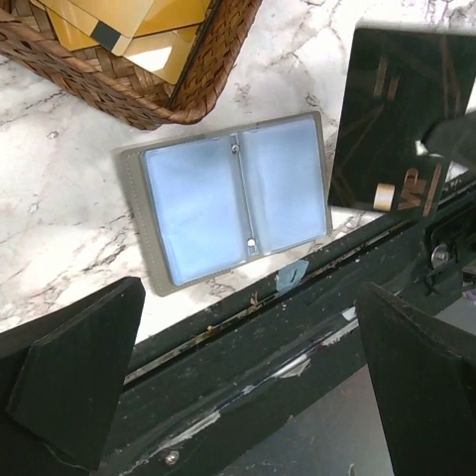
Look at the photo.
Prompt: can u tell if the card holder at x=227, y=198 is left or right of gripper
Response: Left

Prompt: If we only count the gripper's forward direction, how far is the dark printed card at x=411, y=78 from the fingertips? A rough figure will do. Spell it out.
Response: Eight centimetres

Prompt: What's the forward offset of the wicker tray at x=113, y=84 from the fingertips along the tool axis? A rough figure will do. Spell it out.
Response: Seven centimetres

